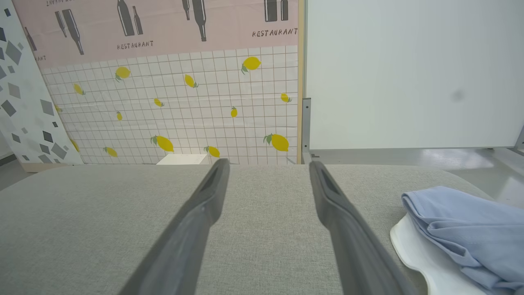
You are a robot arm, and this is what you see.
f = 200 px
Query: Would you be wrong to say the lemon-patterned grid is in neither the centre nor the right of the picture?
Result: no
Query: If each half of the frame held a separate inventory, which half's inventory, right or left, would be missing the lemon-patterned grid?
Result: right
